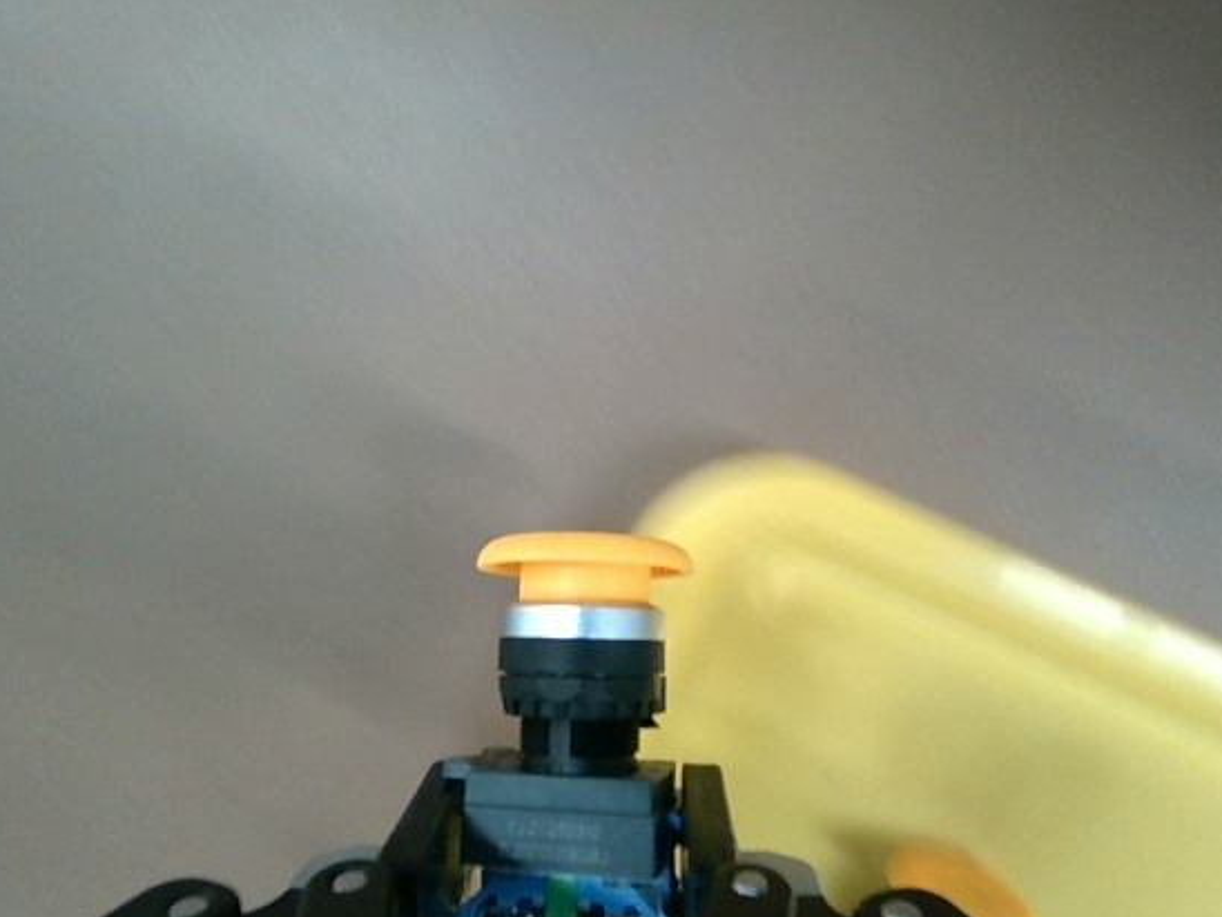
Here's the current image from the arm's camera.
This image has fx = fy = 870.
Input: What's the end-to-end length of the yellow-capped button at pixel 558,567?
Output: approx. 0.037 m
Input: Between the yellow-capped button at pixel 558,567 and the yellow tray, which is further from where the shot was taken?
Output: the yellow tray
Input: 0.03 m wide hole, the yellow-capped button at pixel 558,567 pass or not
Output: yes
